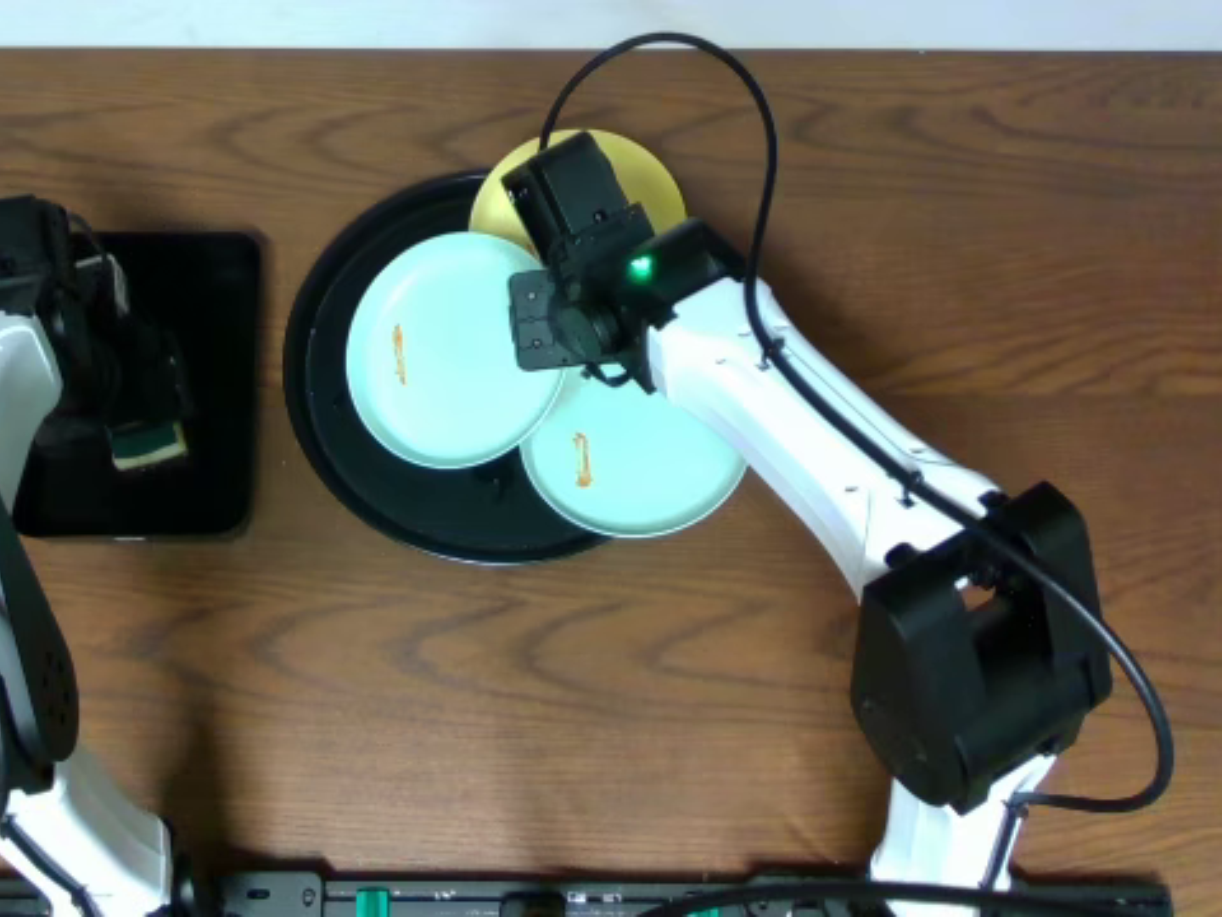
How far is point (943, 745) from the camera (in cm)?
47.6
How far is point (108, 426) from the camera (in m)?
0.83
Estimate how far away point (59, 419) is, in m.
0.82
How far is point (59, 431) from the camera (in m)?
0.82
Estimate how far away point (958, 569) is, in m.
0.50
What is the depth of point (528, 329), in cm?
77.5
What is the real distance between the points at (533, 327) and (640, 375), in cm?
16.9
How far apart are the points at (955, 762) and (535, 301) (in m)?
0.40
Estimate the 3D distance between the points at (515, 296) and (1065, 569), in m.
0.40
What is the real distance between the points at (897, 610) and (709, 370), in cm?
15.5
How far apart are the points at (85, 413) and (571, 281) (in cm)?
34.1
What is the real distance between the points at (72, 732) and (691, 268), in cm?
37.2
